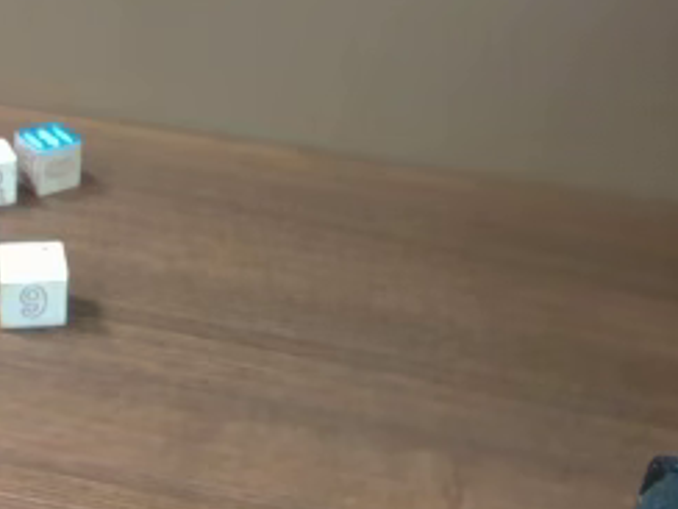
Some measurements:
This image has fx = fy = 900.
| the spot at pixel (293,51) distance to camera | 60.4 centimeters |
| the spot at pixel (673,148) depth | 64.4 centimeters |
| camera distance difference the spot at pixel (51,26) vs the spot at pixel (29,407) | 22.9 centimeters |
